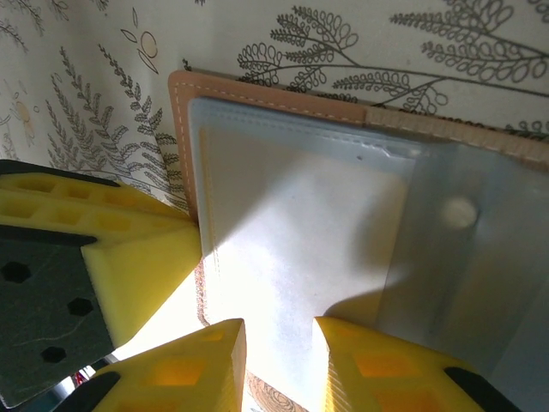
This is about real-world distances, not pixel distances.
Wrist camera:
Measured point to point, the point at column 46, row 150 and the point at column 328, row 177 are 176 millimeters apart.
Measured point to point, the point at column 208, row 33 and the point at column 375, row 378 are 88 millimeters apart.
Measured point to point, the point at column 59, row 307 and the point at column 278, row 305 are 59 millimeters apart.
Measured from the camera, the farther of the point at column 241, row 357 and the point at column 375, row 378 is the point at column 241, row 357.
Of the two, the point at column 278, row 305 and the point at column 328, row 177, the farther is the point at column 278, row 305.
